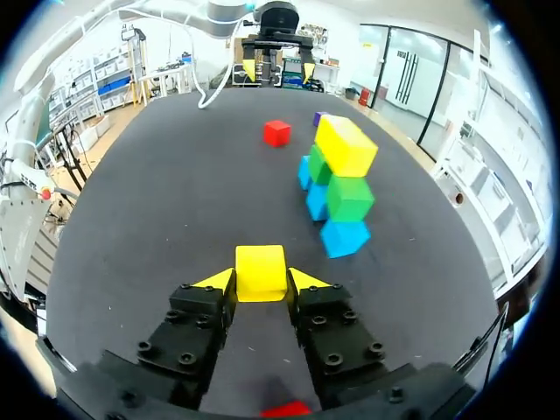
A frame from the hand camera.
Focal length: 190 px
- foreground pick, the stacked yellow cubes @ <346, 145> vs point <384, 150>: the stacked yellow cubes @ <346, 145>
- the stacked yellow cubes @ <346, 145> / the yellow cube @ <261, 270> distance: 10.5 cm
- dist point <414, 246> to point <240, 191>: 22.4 cm
